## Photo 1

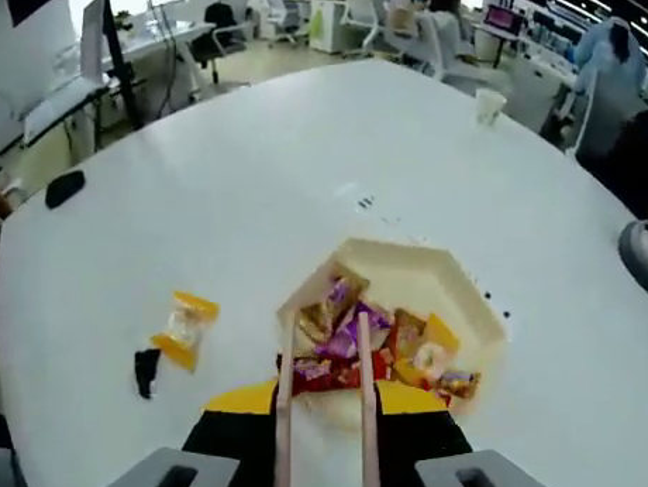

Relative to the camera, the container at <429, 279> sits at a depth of 31.4 centimetres.
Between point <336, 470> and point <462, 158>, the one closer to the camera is point <336, 470>.
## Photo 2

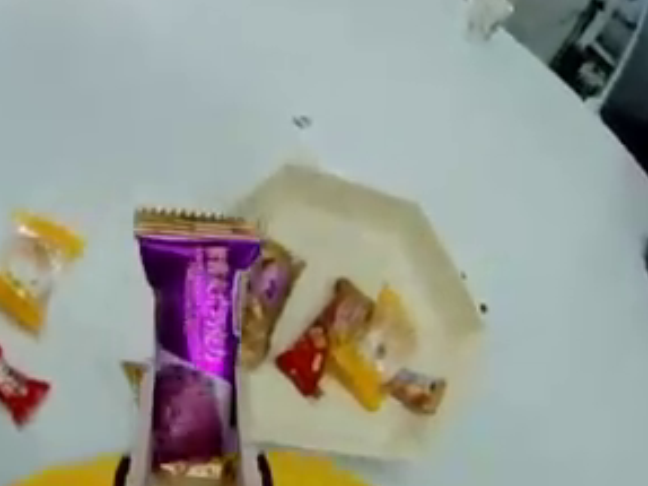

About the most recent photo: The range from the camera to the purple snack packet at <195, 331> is 13.0 centimetres.
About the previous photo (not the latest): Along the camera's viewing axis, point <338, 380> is 21.4 centimetres out.
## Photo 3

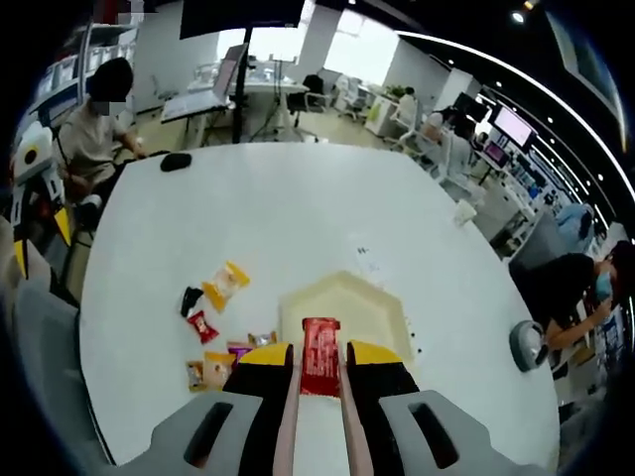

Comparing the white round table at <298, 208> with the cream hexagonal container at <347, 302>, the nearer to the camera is the cream hexagonal container.
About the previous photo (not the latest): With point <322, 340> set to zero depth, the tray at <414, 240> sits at 7.7 centimetres.
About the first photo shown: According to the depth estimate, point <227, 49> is 181.4 centimetres from the camera.
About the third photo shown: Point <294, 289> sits 33.7 centimetres from the camera.
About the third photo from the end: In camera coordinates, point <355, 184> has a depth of 42.2 centimetres.
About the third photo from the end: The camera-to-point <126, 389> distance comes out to 22.4 centimetres.
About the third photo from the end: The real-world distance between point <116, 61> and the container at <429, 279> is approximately 93.5 centimetres.
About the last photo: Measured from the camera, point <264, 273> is 34.0 centimetres away.
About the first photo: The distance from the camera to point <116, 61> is 57.4 centimetres.
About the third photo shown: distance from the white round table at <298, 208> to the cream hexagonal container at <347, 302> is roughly 23.6 centimetres
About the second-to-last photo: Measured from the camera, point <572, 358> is 40.7 centimetres away.
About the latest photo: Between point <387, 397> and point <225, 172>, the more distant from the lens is point <225, 172>.
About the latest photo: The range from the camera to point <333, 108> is 398.5 centimetres.
